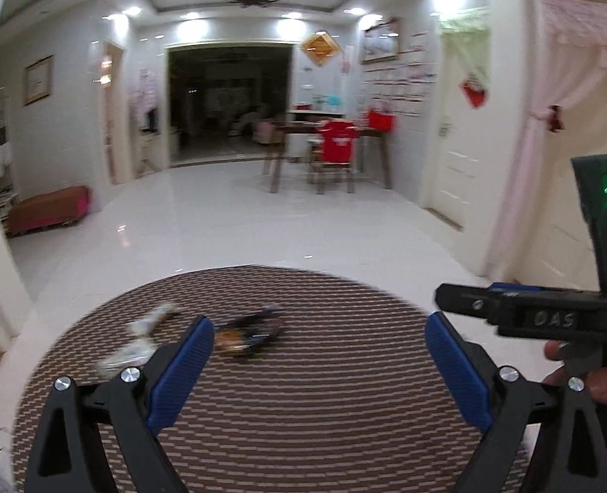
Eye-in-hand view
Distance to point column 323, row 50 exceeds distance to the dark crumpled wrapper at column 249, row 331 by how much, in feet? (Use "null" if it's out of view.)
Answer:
11.9 feet
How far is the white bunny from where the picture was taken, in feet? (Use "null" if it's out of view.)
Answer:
null
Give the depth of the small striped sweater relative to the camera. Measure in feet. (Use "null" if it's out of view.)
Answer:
null
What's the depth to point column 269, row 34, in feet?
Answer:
11.8 feet
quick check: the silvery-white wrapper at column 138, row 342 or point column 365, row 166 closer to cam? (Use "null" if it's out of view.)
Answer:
the silvery-white wrapper at column 138, row 342
